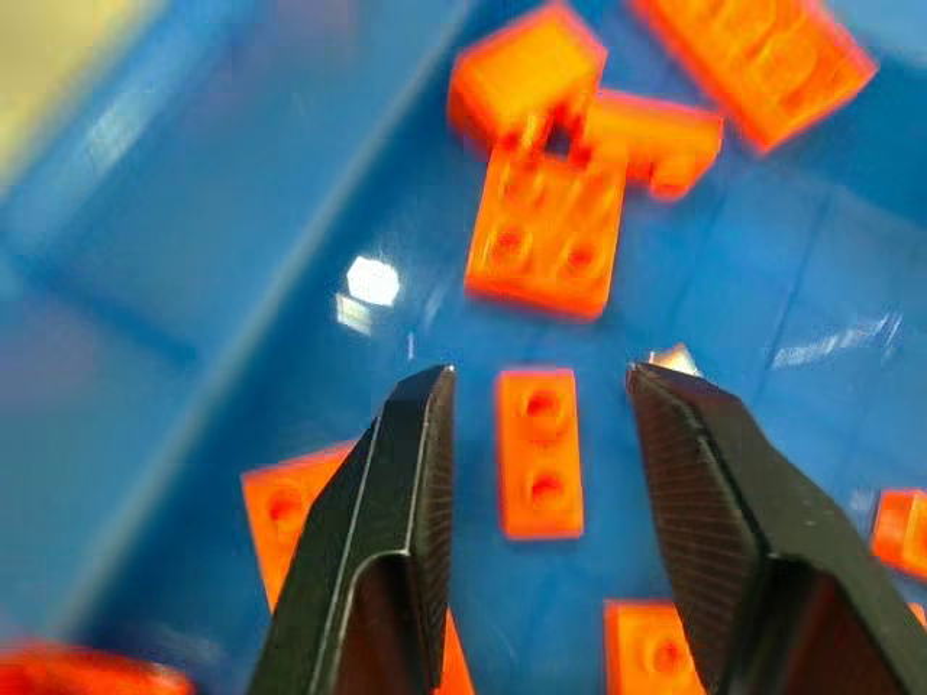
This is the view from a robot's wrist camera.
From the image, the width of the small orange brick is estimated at 17mm.
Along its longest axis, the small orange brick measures 34mm.
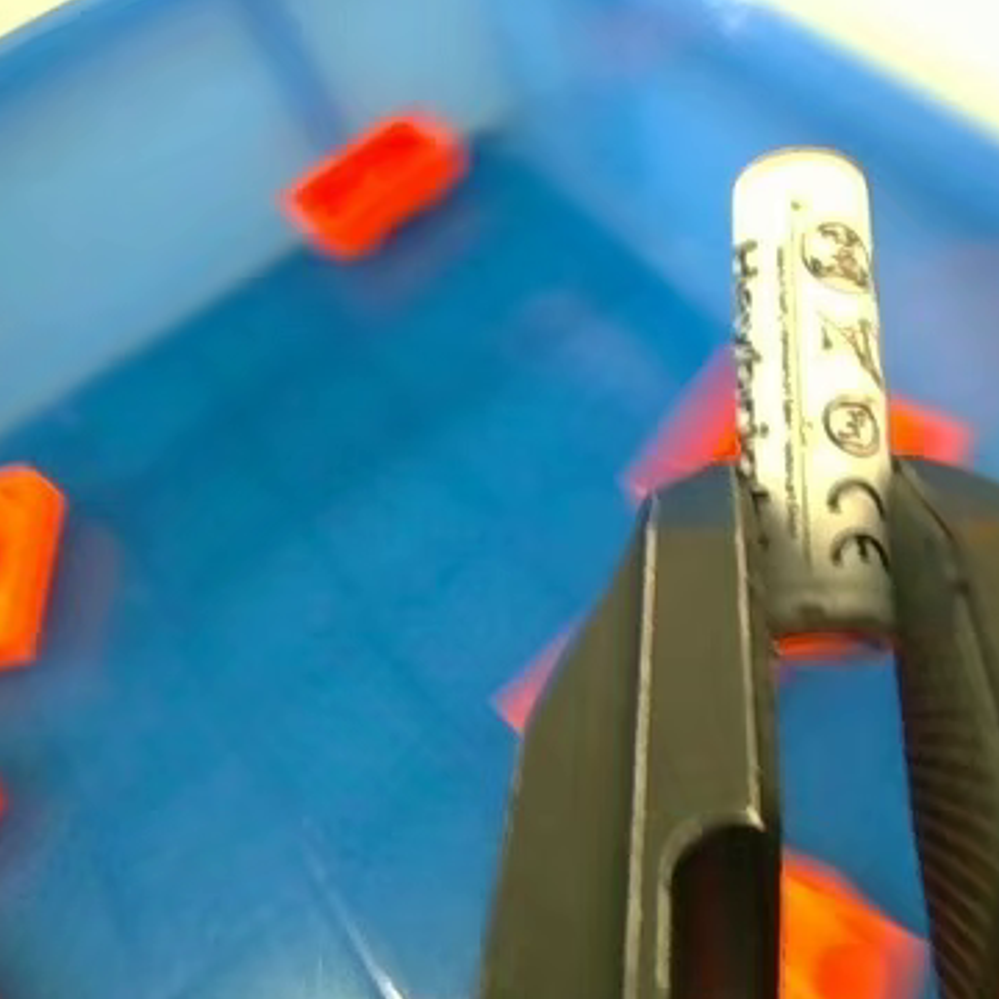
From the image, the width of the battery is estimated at 14mm.
